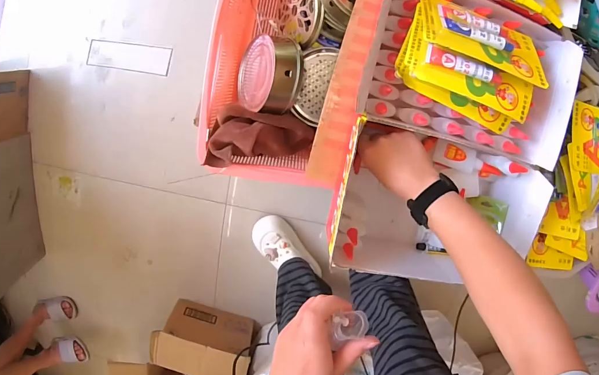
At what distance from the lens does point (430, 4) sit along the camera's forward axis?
34.1cm

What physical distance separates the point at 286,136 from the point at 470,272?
1.344ft

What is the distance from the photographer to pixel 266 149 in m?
0.612

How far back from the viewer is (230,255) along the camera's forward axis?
1053 millimetres

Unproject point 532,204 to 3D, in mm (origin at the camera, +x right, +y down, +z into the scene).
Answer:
(311, 18, 403)

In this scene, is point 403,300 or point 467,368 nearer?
point 403,300

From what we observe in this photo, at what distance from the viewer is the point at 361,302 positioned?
770 millimetres

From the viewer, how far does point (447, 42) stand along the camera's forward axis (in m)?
0.313

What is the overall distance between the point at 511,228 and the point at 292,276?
2.033ft

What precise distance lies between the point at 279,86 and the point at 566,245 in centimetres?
52.1

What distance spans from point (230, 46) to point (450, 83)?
412 millimetres

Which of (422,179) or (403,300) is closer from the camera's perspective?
(422,179)

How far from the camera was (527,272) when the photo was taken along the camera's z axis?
267 millimetres

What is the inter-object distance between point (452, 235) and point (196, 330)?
88.2cm

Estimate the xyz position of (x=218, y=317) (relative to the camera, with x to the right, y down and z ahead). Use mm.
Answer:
(-269, 409, 1065)

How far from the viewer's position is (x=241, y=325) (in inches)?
40.65

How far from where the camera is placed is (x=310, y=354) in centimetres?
26.6

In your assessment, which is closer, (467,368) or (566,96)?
(566,96)

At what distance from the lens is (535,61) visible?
335 millimetres

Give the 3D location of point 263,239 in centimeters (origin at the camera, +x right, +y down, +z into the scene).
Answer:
(-10.1, 14.2, 97.4)

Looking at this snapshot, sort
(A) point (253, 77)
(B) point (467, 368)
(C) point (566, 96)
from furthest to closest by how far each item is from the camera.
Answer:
1. (B) point (467, 368)
2. (A) point (253, 77)
3. (C) point (566, 96)

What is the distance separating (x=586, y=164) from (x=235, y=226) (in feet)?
2.906

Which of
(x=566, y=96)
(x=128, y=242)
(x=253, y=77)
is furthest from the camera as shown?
(x=128, y=242)
